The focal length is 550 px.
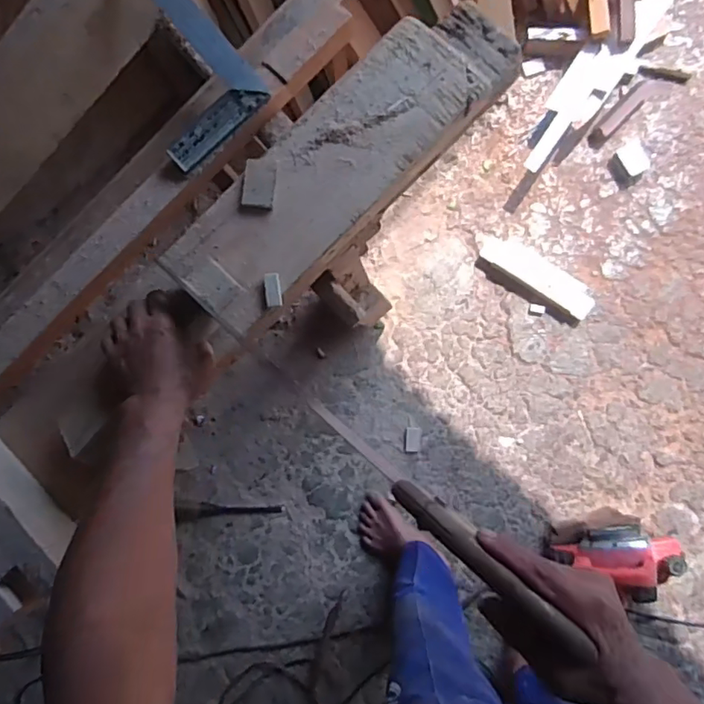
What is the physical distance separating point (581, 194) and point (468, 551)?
1162 millimetres

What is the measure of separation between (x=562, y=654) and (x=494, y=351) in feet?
3.199

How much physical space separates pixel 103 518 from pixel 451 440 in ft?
3.177

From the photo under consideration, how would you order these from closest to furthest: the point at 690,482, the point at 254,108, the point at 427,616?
the point at 254,108
the point at 427,616
the point at 690,482

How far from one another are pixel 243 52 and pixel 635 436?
1113mm

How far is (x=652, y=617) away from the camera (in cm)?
118.6

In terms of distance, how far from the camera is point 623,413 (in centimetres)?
125.9

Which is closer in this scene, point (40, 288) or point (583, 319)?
point (40, 288)

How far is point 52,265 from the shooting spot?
766 mm

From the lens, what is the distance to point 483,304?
51.12 inches

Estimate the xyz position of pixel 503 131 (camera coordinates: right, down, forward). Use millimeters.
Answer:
(368, -537, 1338)

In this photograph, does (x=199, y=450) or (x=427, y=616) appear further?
(x=199, y=450)

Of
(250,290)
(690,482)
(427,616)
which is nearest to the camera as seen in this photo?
(250,290)

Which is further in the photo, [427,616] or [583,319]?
[583,319]

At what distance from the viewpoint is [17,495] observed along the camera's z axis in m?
0.590

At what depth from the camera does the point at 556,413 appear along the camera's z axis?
1266 mm

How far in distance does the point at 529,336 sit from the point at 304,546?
720 millimetres

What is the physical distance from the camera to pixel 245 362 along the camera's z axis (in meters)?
1.300

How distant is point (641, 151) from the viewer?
1295 mm

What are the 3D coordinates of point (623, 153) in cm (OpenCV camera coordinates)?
(63.9, -46.9, 129.5)

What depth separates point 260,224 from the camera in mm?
637

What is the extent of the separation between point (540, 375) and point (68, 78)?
1.069 metres

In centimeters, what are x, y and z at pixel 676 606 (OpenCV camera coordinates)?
(69.9, 54.9, 118.5)
